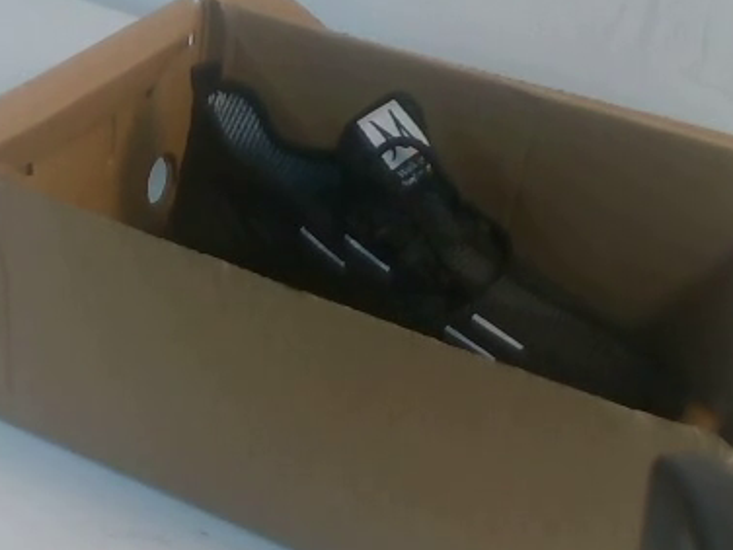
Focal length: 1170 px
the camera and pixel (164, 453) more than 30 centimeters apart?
Yes.
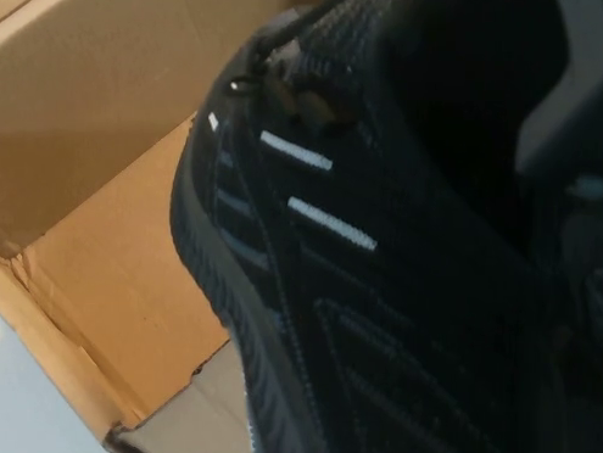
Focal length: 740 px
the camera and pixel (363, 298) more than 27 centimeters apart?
No.
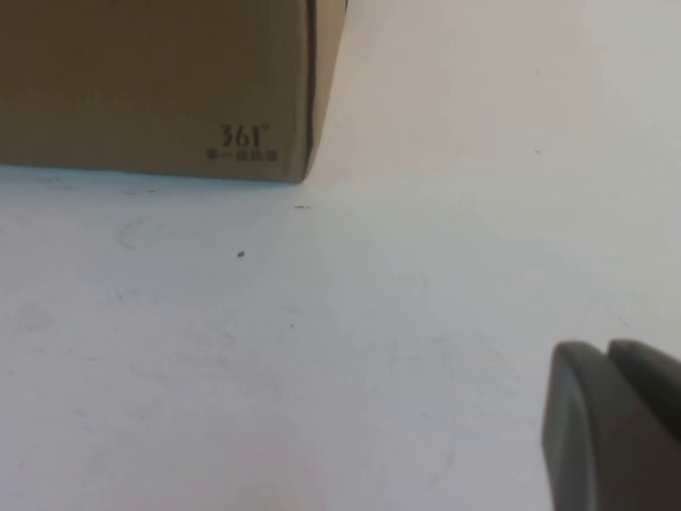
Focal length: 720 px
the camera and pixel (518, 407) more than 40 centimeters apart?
No.
